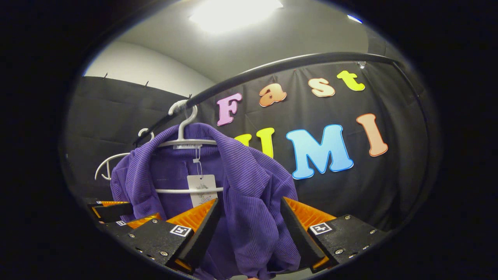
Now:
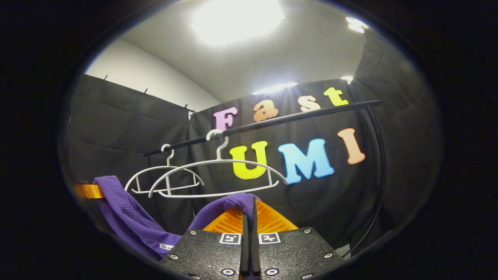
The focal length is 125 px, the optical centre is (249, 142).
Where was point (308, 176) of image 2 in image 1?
[322, 170]
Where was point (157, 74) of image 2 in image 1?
[160, 69]
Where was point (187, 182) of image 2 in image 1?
hidden
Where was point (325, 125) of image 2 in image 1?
[342, 109]
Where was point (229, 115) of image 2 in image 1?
[233, 101]
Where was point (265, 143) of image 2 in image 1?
[272, 130]
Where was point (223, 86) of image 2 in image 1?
[230, 76]
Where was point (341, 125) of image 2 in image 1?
[360, 110]
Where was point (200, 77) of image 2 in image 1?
[206, 68]
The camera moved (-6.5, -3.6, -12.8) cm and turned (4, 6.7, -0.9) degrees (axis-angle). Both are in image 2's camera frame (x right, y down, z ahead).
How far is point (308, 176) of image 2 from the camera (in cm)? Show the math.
In image 1: (322, 170)
Lens distortion: too large to triangulate
Depth by eye ≈ 71.4 cm
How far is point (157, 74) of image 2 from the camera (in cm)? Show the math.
In image 1: (160, 69)
Lens distortion: too large to triangulate
Depth by eye ≈ 137.5 cm
